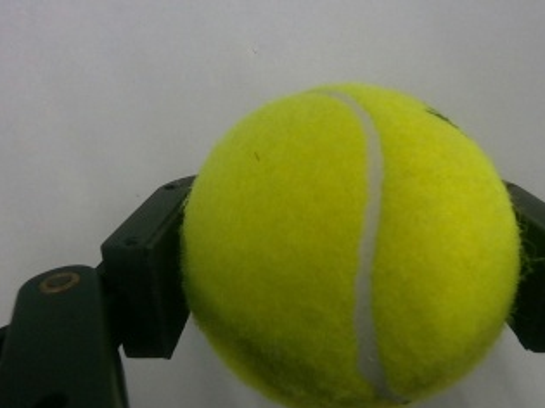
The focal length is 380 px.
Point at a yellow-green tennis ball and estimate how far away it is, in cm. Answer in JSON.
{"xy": [352, 239], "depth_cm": 5.8}
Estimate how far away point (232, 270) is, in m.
0.063
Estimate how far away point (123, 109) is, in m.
0.127
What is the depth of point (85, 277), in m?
0.071
